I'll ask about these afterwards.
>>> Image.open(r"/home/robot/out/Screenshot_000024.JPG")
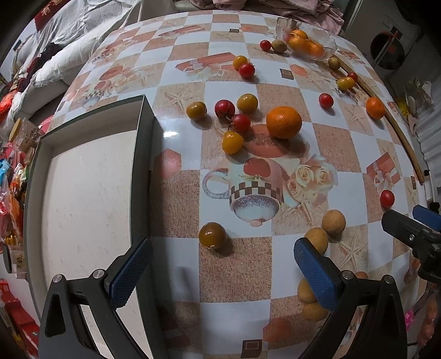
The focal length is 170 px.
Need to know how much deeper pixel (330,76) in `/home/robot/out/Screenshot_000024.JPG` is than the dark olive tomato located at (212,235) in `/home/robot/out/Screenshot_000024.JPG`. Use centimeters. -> 8.0 cm
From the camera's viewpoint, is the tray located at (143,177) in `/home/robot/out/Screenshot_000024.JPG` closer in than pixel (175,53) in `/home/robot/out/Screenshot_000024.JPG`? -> yes
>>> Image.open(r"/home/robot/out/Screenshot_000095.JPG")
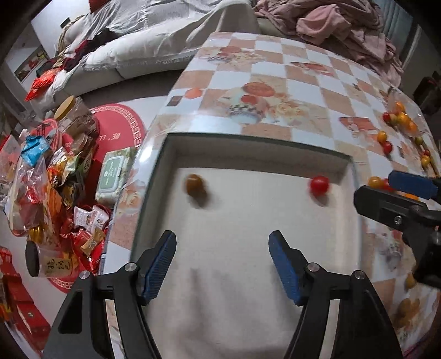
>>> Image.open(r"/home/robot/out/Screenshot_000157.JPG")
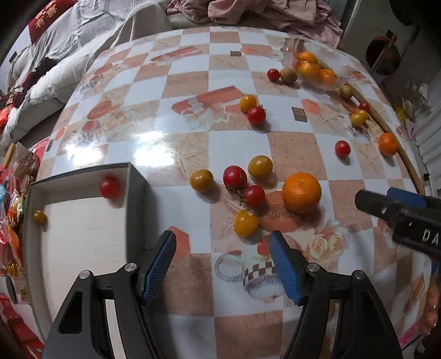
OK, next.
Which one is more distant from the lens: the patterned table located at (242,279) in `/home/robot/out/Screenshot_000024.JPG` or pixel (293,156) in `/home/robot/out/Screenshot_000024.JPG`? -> pixel (293,156) in `/home/robot/out/Screenshot_000024.JPG`
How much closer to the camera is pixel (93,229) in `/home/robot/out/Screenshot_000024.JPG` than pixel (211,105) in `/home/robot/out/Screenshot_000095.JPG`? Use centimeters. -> 8.8 cm
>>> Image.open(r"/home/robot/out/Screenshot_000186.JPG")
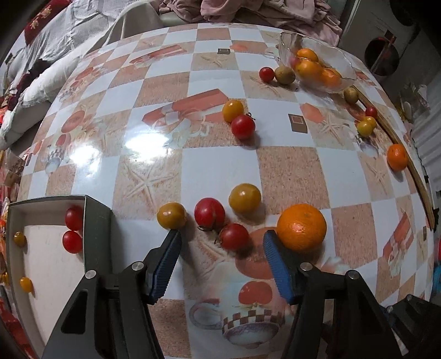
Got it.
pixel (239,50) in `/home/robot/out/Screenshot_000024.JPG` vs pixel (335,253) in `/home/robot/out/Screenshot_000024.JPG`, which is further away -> pixel (239,50) in `/home/robot/out/Screenshot_000024.JPG`
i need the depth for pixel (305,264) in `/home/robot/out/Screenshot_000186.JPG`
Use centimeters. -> 7.3 cm
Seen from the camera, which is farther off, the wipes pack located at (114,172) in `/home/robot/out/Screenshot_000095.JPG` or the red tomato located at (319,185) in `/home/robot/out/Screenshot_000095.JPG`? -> the wipes pack
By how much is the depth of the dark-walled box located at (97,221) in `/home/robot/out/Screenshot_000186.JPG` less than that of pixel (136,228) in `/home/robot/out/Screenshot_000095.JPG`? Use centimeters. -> 2.8 cm
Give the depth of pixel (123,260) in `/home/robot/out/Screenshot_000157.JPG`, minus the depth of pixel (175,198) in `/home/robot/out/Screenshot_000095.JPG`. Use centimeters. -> -4.2 cm
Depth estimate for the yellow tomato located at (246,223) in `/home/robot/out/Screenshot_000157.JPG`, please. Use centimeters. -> 13.5 cm
